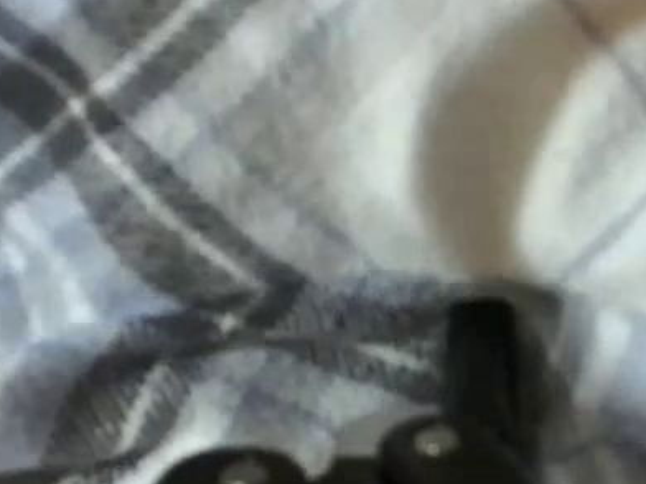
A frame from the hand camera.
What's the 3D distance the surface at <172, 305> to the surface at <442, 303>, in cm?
Roughly 4 cm in a straight line.
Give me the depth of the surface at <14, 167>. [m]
It's roughly 0.18 m from the lens.
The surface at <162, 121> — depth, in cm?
Estimated at 17 cm.
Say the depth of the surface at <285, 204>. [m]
I'd estimate 0.17 m.
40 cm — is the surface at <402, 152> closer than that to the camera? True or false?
True
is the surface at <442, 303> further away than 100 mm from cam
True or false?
True
